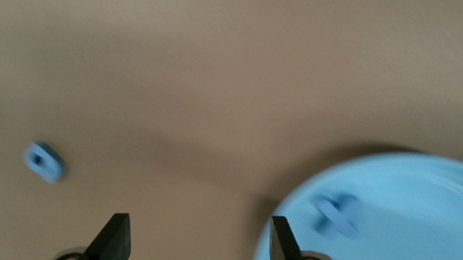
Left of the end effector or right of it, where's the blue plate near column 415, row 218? right
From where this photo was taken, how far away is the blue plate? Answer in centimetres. ~23.0 centimeters
